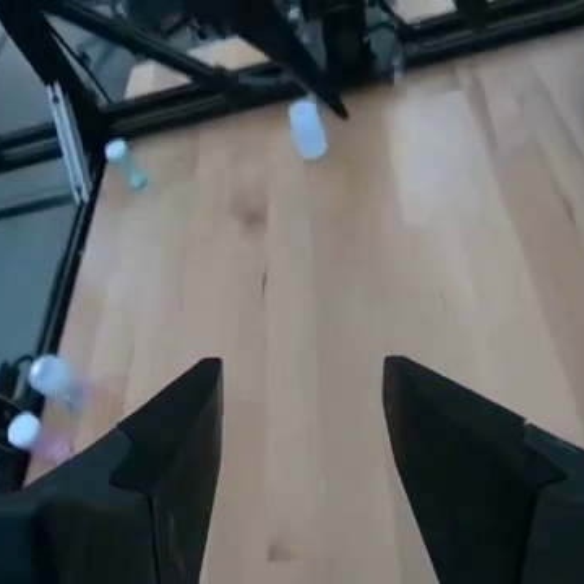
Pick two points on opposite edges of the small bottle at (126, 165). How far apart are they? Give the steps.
Real size ≈ 6.7 cm
Edges: (111, 142), (141, 188)
Apparent size = √((141 - 111)² + (188 - 142)²) = 55 px
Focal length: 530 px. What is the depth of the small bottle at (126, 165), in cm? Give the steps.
Depth = focal length · real size / apparent size = 530 · 6.7 / 55 = 64.6 cm
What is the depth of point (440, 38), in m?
0.65
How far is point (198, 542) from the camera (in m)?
0.08
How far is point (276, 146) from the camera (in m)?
0.65
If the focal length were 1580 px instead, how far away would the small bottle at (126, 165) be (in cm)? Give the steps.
Depth = focal length · real size / apparent size = 1580 · 6.7 / 55 = 192.5 cm
